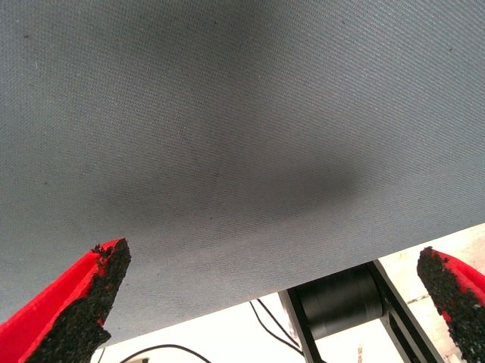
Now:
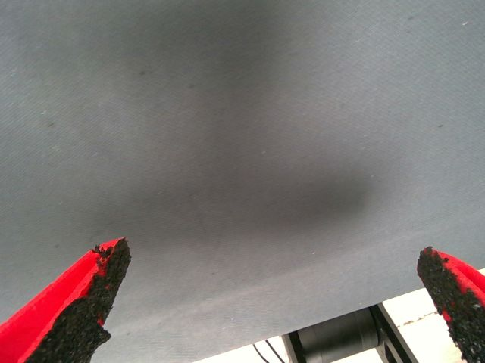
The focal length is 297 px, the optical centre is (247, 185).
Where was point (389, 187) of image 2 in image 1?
[395, 122]
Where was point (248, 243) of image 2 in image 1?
[246, 185]
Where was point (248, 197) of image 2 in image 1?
[245, 129]
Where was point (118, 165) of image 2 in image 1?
[104, 88]
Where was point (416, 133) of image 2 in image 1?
[424, 58]
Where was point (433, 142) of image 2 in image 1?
[442, 70]
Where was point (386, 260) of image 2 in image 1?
[391, 208]
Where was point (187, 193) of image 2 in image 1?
[180, 123]
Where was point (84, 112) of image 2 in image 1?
[63, 22]
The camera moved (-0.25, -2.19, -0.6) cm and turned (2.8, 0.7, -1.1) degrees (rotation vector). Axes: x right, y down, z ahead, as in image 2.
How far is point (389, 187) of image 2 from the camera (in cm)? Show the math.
In image 1: (395, 122)
Lens distortion: small
Without the rotation = (395, 122) rotated by (-2.8, -0.7, 1.1) degrees = (390, 140)
Shift in y = 140 - 187 = -47 px
Pixels from centre = 140 - 185 = -45 px
Depth = (focal length · move down - pixels from centre · move ahead) / shift = (297 · (-2.19) - (-45) · (-0.6)) / (-47) = (-650.43 - 27) / (-47) = -677.43 / (-47) = 14.4 cm
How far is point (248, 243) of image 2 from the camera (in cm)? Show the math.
In image 1: (246, 185)
Lens distortion: small
Without the rotation = (246, 185) rotated by (-2.8, -0.7, 1.1) degrees = (242, 199)
Shift in y = 199 - 243 = -44 px
Pixels from centre = 199 - 185 = 14 px
Depth = (focal length · move down - pixels from centre · move ahead) / shift = (297 · (-2.19) - 14 · (-0.6)) / (-44) = (-650.43 - (-8.4)) / (-44) = -642.03 / (-44) = 14.6 cm
